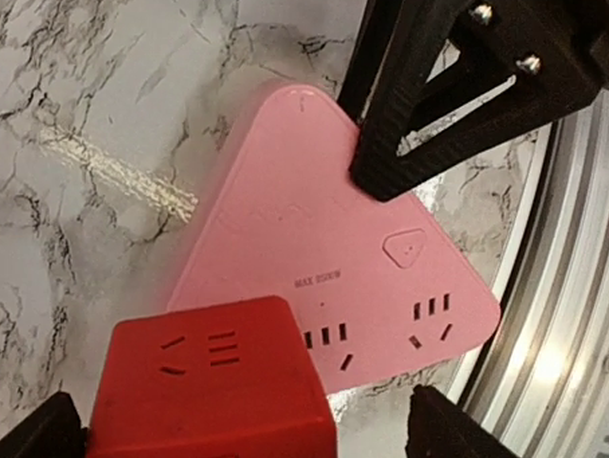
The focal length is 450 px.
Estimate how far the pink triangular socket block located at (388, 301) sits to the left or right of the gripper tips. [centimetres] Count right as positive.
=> +5.1
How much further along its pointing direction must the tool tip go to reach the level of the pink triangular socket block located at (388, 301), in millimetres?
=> 58
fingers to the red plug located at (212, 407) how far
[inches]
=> 0.3
